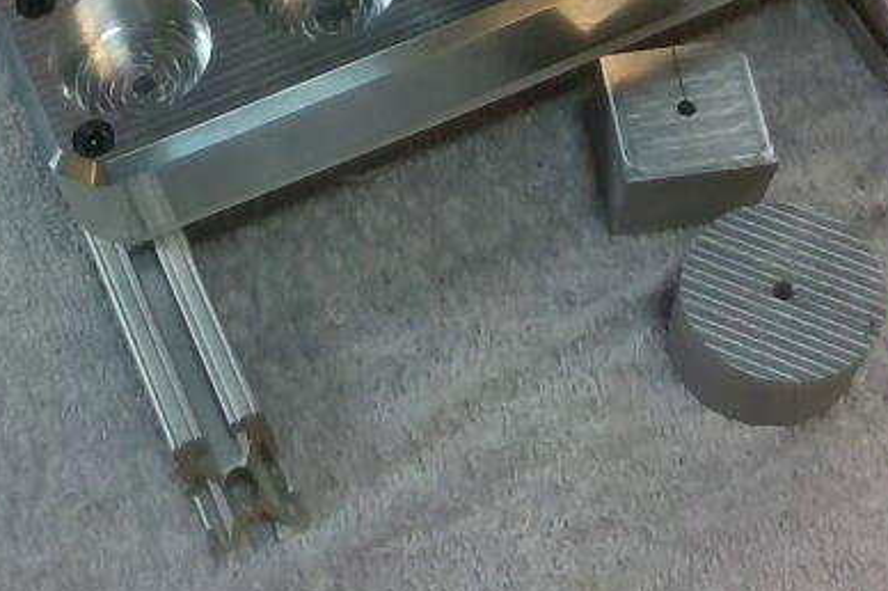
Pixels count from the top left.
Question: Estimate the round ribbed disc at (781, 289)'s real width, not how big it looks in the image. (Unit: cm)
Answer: 4.8

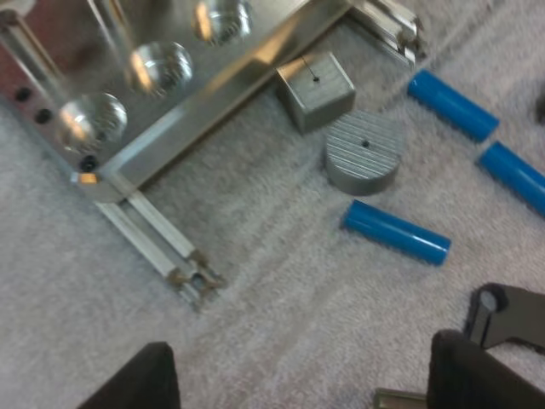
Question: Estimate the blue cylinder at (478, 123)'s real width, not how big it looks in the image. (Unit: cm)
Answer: 1.7

